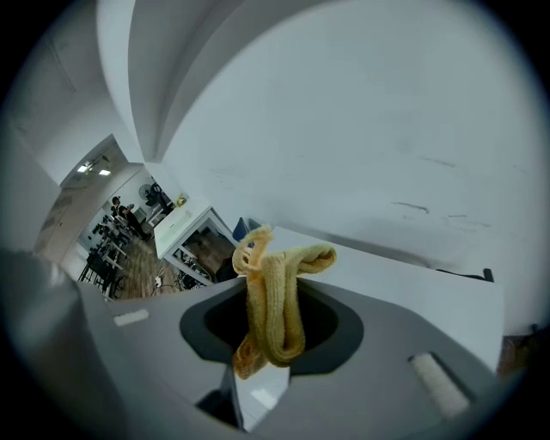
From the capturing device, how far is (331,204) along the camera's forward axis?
1.014 ft

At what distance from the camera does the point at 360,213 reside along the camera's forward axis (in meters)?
0.272

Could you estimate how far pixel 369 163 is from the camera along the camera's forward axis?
0.190 m

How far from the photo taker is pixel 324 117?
179 millimetres

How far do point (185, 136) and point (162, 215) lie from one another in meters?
2.369

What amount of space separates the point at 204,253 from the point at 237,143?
1884mm

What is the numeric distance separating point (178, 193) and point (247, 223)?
59.12 inches

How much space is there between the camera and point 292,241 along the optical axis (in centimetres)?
21.8

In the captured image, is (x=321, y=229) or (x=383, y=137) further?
(x=321, y=229)

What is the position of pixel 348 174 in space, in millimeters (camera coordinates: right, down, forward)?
(144, -83, 230)

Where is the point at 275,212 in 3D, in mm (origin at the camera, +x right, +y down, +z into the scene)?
(-1, -17, 497)

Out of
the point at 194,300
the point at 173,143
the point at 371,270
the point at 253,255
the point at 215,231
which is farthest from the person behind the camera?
the point at 215,231

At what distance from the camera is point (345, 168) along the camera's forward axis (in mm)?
223

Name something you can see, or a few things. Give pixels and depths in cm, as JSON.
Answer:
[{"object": "cloth", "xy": [275, 300], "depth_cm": 7.9}]

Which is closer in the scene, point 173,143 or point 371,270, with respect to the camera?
point 371,270

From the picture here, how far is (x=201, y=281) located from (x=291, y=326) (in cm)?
140.9

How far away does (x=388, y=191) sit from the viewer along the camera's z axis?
19.7 centimetres

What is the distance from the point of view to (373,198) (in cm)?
22.7
